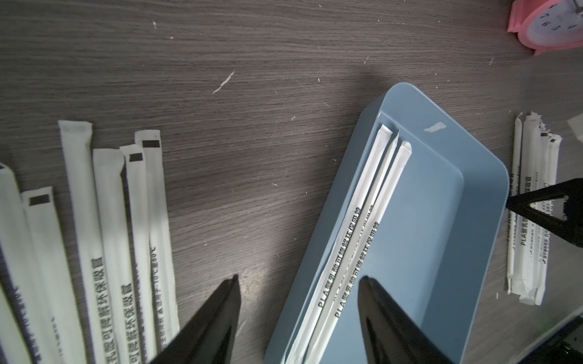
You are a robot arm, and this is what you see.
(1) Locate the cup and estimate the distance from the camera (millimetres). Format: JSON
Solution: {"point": null, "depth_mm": null}
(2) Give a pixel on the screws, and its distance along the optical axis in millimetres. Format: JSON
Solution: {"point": null, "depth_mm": null}
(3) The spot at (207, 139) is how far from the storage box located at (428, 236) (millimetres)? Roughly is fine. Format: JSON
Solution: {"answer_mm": 247}
